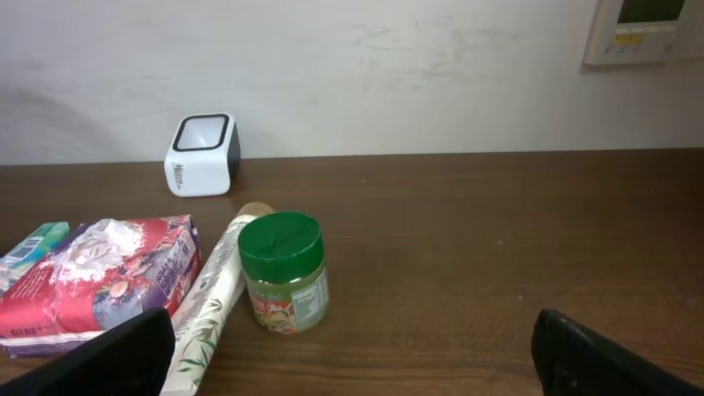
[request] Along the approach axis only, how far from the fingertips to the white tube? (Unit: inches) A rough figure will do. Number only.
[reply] 5
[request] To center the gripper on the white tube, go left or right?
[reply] left
